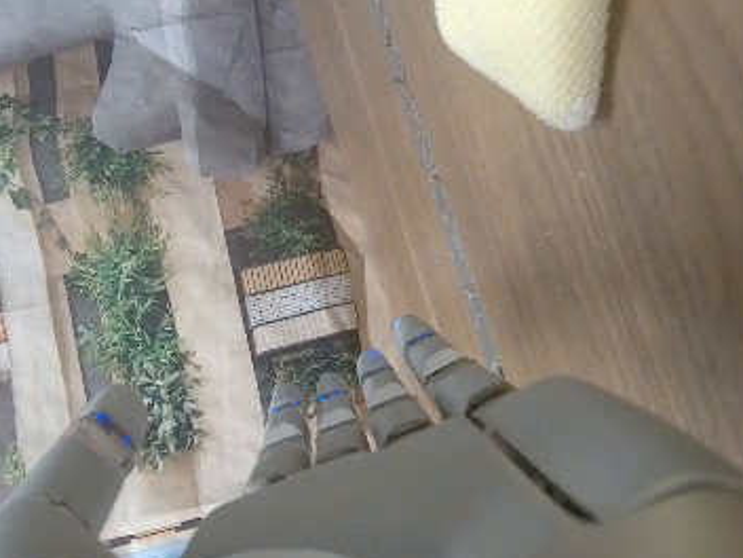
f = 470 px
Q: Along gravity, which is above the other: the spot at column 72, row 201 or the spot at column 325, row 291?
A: spot at column 72, row 201
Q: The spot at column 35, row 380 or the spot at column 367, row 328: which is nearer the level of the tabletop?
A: spot at column 367, row 328
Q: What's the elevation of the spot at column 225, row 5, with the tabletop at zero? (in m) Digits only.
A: 0.077
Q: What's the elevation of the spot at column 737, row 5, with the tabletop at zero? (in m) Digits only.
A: 0.000
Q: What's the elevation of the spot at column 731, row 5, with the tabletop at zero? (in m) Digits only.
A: 0.000
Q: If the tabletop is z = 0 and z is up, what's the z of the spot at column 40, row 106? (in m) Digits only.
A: 0.313
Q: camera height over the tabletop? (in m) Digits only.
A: 0.098
